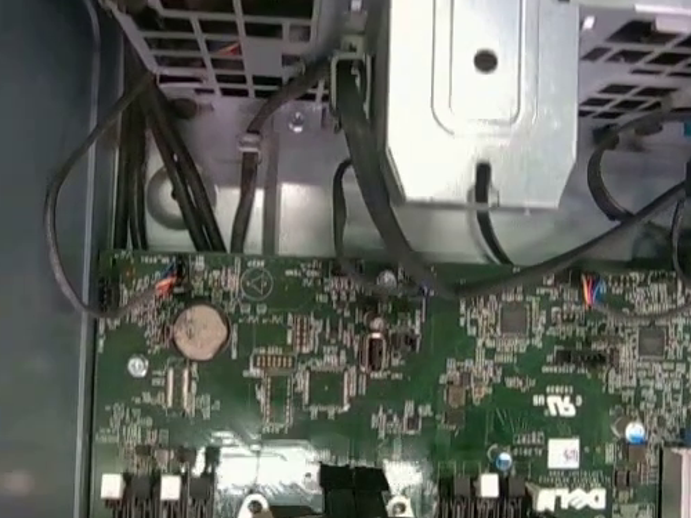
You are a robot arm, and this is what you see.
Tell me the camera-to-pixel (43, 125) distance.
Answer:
16.2 centimetres.
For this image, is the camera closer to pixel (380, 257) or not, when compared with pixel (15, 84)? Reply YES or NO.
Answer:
NO.
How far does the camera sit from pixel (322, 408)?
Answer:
21.1 centimetres.
